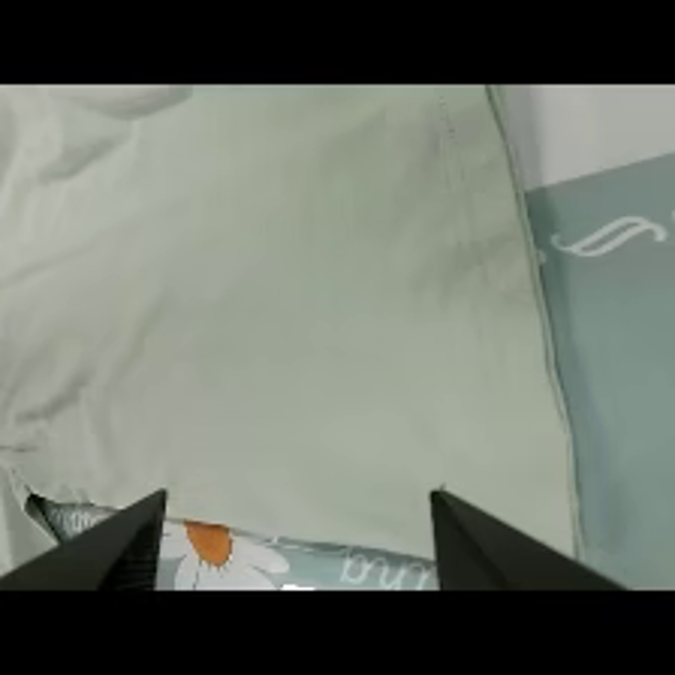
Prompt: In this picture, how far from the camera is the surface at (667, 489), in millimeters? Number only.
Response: 213

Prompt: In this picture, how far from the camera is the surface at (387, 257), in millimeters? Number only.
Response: 257

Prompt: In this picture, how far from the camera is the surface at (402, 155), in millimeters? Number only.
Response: 241

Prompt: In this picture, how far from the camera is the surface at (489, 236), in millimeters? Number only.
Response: 228

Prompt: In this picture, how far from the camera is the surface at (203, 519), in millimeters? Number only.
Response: 368

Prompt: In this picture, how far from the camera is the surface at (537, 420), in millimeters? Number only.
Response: 234

